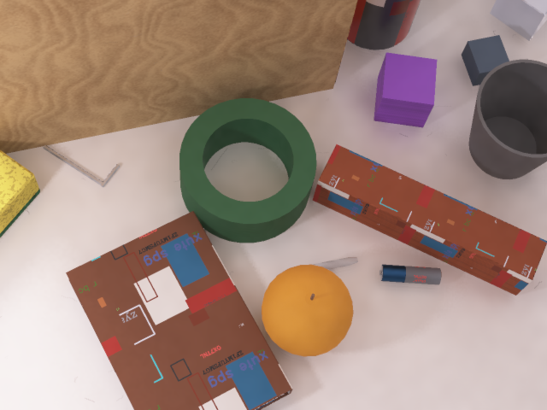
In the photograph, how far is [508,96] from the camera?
88.4cm

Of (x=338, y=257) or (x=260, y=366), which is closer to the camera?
(x=260, y=366)

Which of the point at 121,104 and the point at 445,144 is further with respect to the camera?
the point at 445,144

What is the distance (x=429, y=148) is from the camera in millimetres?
897

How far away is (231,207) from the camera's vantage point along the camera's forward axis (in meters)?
0.811

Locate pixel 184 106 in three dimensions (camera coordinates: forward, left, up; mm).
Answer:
(869, 78, 86)

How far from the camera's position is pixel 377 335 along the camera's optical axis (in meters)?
0.830

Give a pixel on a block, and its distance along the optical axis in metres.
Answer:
(483, 57), 0.907 metres

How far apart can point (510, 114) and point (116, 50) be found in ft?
1.211

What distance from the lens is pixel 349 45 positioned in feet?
3.050

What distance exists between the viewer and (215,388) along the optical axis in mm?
784

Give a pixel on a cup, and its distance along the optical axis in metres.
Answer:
(511, 120), 0.909 metres

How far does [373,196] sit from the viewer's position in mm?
825

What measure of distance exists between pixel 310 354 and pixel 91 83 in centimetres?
27.7

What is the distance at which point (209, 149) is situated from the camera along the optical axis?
85.6cm

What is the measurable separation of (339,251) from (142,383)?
0.665 ft

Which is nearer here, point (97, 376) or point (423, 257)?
point (97, 376)

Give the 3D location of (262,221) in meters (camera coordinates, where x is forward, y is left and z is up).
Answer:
(0.808, 0.009, -0.014)

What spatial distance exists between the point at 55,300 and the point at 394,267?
284 mm
